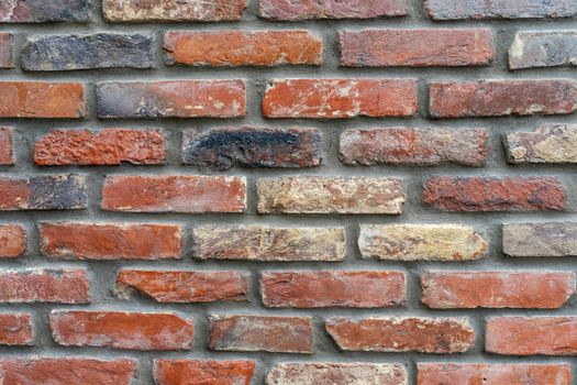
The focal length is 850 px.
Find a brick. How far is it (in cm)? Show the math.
Position in the image: (243, 47)
Edges: (164, 47), (322, 48)
Size in pixels = sqrt((322 - 164)^2 + (48 - 47)^2) = 158 px
Actual size ≈ 21.5 cm
Distance from the camera = focal length * actual size / size in pixels = 850 * 21.5 / 158 = 115.7 cm
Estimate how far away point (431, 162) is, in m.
1.150
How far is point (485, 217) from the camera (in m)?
1.154
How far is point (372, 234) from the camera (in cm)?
115.8
